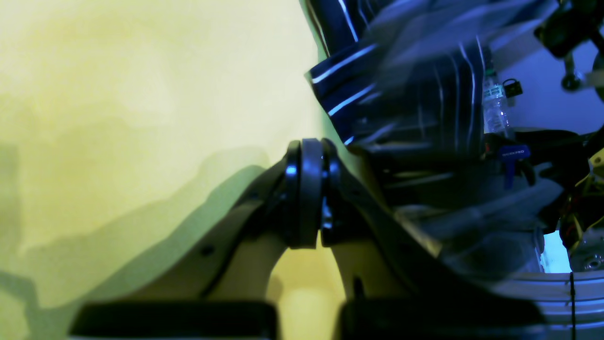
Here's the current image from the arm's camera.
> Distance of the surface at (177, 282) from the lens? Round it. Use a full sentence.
Relative to the camera, the surface at (177, 282) sits at a depth of 5 centimetres.
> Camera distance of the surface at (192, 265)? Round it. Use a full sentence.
The distance from the camera to the surface at (192, 265) comes out to 6 centimetres.
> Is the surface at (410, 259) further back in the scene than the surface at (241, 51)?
No
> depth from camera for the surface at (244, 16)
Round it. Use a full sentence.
The depth of the surface at (244, 16) is 14 centimetres.
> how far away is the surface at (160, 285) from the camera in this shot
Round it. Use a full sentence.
The surface at (160, 285) sits 5 centimetres from the camera.
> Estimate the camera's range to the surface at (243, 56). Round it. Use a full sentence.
The camera is separated from the surface at (243, 56) by 13 centimetres.
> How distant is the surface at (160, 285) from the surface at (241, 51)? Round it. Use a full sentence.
The estimated distance from the surface at (160, 285) to the surface at (241, 51) is 12 centimetres.
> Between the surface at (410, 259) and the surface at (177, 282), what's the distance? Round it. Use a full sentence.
Going straight from the surface at (410, 259) to the surface at (177, 282) covers 5 centimetres.
